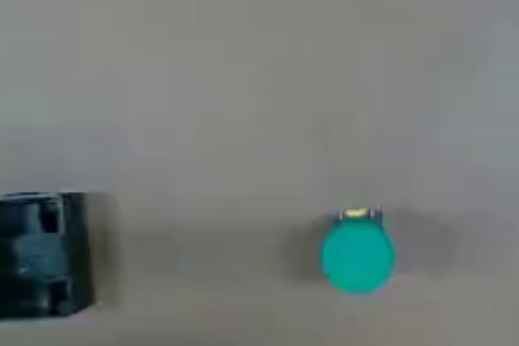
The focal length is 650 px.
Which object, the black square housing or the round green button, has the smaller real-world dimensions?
the round green button
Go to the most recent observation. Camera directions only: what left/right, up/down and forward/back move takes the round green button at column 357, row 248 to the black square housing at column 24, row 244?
left 8.1 inches, up 0.0 inches, forward 2.5 inches
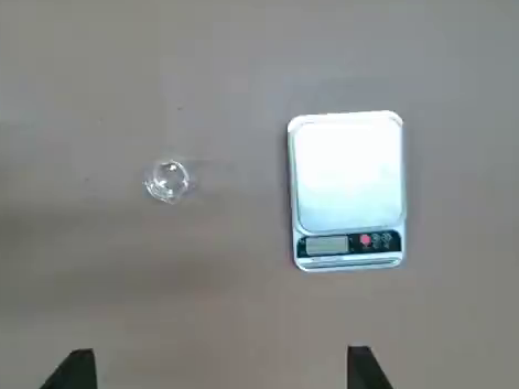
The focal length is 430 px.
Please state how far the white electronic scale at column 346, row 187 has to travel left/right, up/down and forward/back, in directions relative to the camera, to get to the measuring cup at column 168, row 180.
left 9.1 inches, up 0.4 inches, forward 1.2 inches
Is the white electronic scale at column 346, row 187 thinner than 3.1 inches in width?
no
